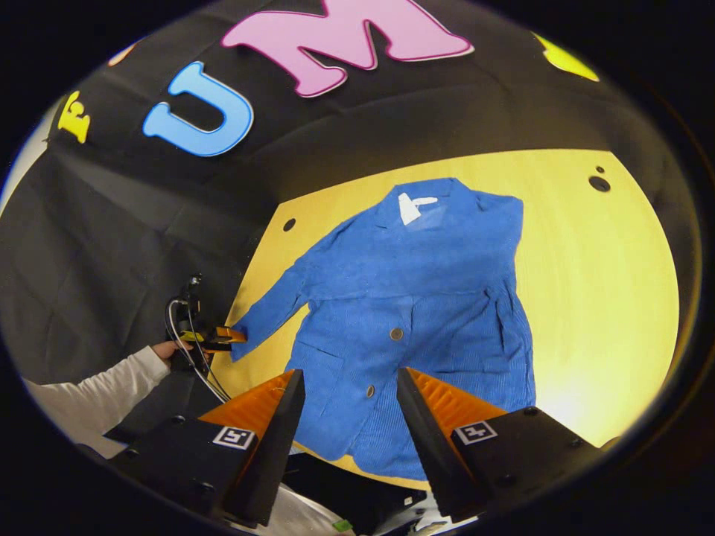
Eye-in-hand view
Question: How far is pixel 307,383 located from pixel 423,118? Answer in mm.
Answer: 666 millimetres

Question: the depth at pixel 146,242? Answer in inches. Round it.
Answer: 31 inches

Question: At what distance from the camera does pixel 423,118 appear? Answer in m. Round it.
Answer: 0.40 metres

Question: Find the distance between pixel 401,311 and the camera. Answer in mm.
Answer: 388 millimetres

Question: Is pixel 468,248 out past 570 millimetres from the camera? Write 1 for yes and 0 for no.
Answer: 0

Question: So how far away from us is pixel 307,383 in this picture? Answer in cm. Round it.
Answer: 40 centimetres

